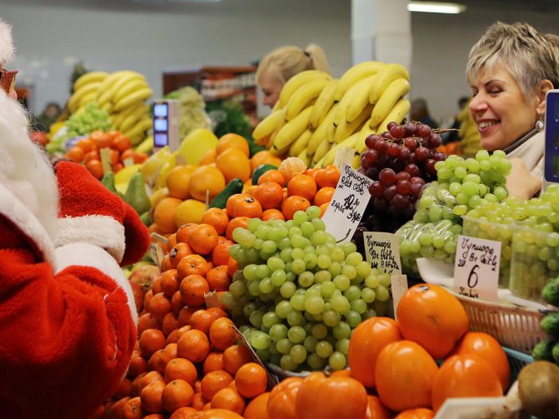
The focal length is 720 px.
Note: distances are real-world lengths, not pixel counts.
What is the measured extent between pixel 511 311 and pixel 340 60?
48.8ft

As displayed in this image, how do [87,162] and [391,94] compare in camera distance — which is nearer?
[391,94]

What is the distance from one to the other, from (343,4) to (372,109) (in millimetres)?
13477

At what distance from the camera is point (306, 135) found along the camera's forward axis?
316 cm

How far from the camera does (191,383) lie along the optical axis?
194cm

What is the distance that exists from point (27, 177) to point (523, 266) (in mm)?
962

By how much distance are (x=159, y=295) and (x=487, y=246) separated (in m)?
1.13

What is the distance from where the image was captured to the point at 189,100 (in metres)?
5.69

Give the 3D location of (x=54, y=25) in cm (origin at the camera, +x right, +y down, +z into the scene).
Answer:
(-411, -336, 1306)

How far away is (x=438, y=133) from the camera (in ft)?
6.83

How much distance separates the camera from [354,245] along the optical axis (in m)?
1.81

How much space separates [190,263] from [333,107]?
4.13 ft

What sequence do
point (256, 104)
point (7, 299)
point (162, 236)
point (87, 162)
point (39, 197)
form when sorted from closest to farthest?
point (7, 299) < point (39, 197) < point (162, 236) < point (87, 162) < point (256, 104)

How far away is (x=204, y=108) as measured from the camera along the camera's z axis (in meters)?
5.91

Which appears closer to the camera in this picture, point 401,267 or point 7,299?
point 7,299

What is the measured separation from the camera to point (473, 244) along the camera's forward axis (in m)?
1.51

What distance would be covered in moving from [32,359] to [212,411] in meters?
0.55

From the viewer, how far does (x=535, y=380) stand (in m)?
1.18

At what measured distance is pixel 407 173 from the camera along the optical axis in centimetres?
194

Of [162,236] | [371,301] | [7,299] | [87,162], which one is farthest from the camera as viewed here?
[87,162]

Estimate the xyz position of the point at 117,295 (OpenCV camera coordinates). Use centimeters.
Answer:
(-30, 16, 134)

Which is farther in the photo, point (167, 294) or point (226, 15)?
point (226, 15)

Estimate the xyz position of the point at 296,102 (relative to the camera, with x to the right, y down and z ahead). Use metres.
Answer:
(0.07, -0.48, 3.25)
